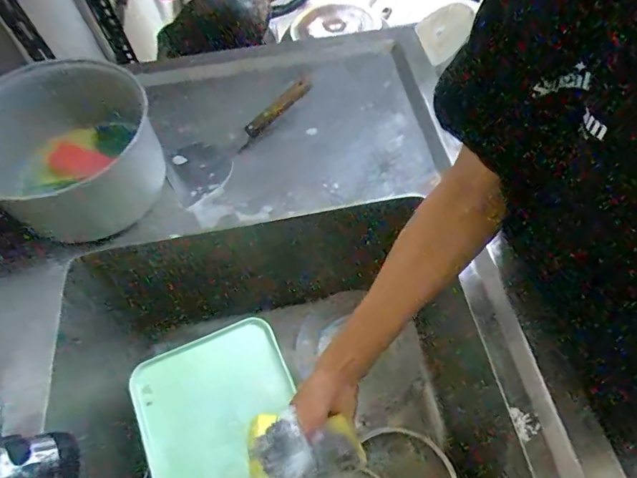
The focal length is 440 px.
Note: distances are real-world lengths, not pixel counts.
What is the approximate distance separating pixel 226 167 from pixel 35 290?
30.4 cm

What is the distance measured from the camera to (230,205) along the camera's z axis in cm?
62.5

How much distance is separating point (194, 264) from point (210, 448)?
273 millimetres

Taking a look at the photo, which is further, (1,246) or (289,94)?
(289,94)

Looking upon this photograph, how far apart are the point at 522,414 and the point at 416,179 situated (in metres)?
0.332

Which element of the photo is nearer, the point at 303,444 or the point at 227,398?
the point at 303,444

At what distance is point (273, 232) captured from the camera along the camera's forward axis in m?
0.631

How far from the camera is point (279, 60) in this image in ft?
2.544

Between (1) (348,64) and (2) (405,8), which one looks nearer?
(1) (348,64)

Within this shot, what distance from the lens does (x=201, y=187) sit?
2.101 ft

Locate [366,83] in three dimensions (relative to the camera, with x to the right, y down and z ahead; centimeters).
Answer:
(7.9, -25.9, 72.5)

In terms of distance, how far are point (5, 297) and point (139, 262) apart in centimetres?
16.4

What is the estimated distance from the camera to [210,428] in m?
0.654

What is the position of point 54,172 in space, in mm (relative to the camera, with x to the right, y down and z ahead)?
(-378, -96, 622)

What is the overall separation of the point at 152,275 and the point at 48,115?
0.815ft

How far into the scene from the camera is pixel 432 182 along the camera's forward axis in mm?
633

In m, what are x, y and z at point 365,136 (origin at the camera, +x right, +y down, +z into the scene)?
(0.073, -0.161, 0.681)

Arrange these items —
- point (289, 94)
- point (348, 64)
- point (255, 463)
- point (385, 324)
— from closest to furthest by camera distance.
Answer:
point (255, 463), point (385, 324), point (289, 94), point (348, 64)

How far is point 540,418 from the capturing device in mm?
450

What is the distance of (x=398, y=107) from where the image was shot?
0.717 m

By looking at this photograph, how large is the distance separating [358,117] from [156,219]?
1.138 ft

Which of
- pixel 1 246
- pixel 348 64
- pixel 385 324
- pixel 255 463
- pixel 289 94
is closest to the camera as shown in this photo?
pixel 255 463

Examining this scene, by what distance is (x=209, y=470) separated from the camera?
2.064ft
